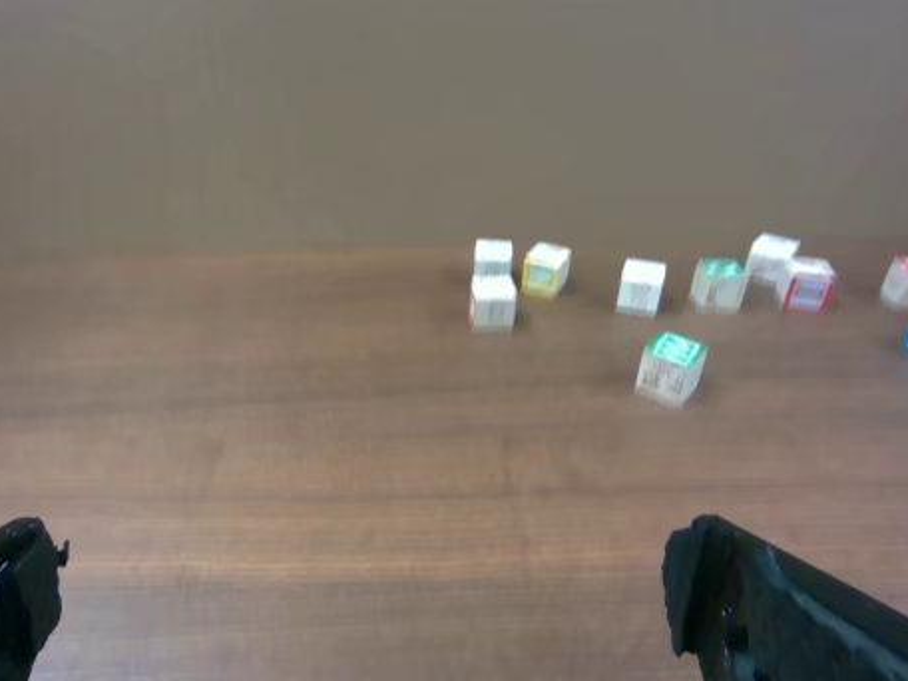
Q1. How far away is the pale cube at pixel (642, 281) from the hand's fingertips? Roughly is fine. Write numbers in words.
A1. forty-five centimetres

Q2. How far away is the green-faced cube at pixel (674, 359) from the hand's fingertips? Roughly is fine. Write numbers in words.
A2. thirty-five centimetres

